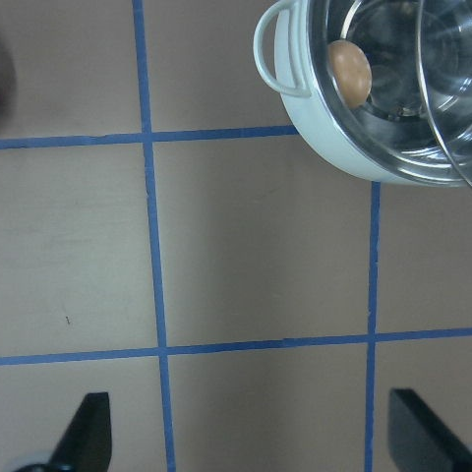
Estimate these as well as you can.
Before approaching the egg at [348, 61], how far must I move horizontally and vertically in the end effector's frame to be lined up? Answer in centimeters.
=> right by 10 centimeters, up by 18 centimeters
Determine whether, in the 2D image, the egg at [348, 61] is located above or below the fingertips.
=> above
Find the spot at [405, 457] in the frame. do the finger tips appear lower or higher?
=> higher
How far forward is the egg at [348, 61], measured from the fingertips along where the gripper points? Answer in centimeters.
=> about 24 centimeters
